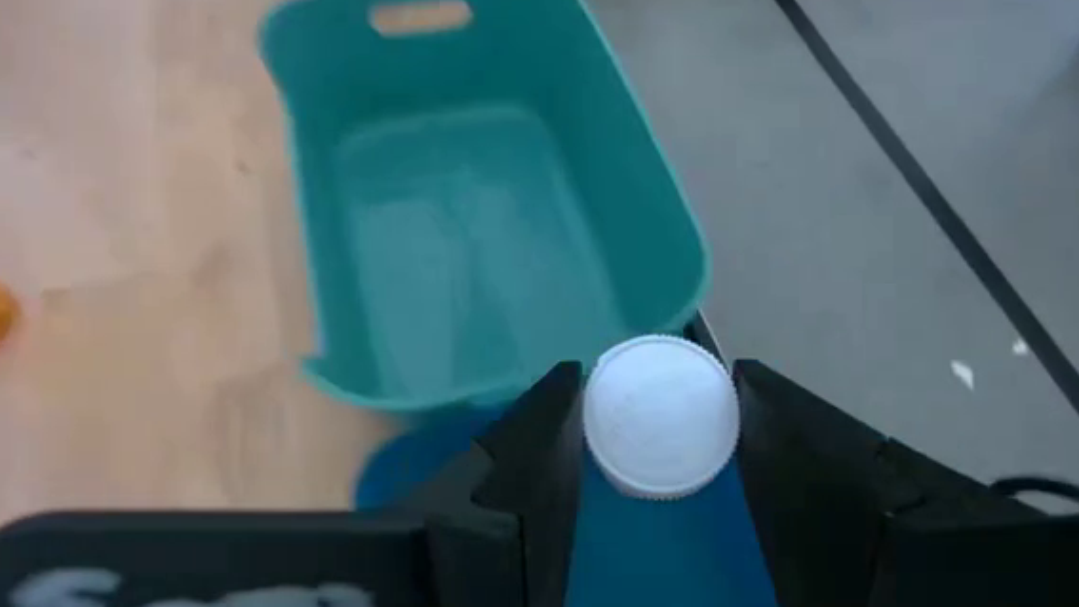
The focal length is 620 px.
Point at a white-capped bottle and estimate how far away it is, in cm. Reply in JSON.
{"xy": [661, 417], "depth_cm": 9.8}
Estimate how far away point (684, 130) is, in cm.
152.9
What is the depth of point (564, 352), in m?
0.28
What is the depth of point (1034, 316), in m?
1.38
